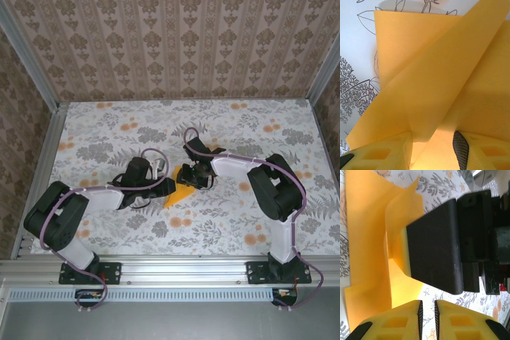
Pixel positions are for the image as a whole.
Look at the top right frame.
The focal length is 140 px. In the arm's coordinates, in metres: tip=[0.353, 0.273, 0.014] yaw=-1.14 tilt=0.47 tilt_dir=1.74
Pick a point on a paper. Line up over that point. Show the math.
Paper: at (462, 79)
Spot straight below the gripper: (438, 133)
Gap right in the image ≈ 0.014 m
Gap up in the image ≈ 0.041 m
Image right, in the arm's axes = (cos(yaw), sin(yaw)) = (cos(-1.14), sin(-1.14)) = (0.418, -0.909)
Image up, in the arm's axes = (-sin(yaw), cos(yaw)) = (0.909, 0.418)
Move = gap right * image right + gap up * image up = 0.014 * (0.418, -0.909) + 0.041 * (0.909, 0.418) = (0.043, 0.004) m
Target = tip + move = (0.353, 0.273) + (0.043, 0.004) = (0.396, 0.277) m
Length of the move = sqrt(0.043^2 + 0.004^2) = 0.043 m
Lined up before moving (within 0.02 m)? 0.043 >= 0.02, so no
